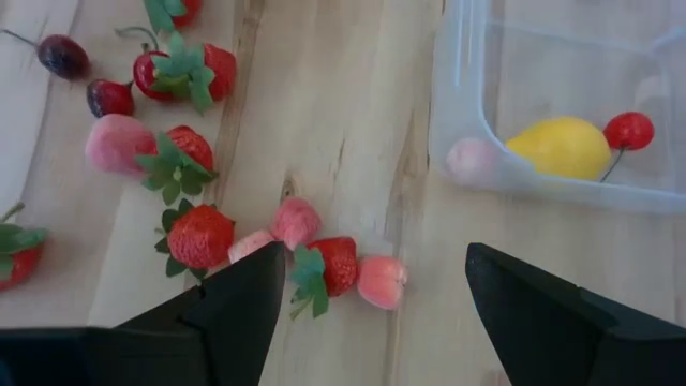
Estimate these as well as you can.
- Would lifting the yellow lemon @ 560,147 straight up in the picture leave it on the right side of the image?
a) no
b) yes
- b
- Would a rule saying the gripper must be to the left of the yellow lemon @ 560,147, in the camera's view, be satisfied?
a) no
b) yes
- b
